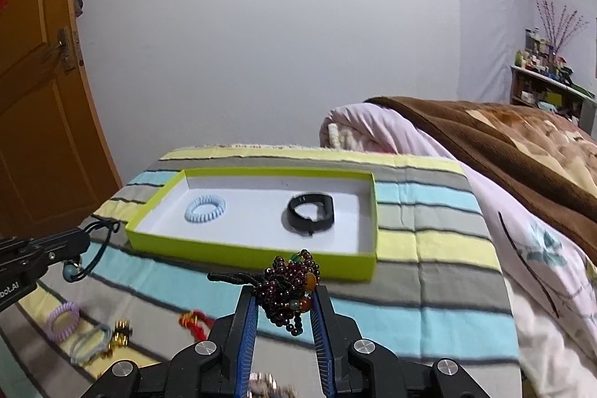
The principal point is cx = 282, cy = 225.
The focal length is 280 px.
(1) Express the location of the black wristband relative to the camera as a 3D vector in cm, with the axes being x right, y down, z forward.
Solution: (2.5, 0.0, 29.7)
